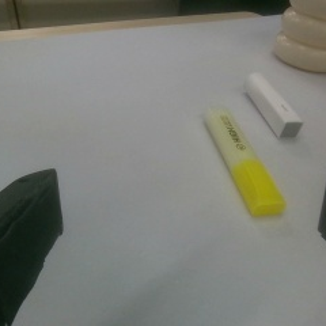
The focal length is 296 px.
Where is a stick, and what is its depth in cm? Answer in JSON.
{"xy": [273, 103], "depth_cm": 27.8}
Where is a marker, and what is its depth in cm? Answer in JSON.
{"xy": [244, 162], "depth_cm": 21.6}
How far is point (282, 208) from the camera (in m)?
0.20
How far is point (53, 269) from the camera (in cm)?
15.6
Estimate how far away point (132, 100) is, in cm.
29.4
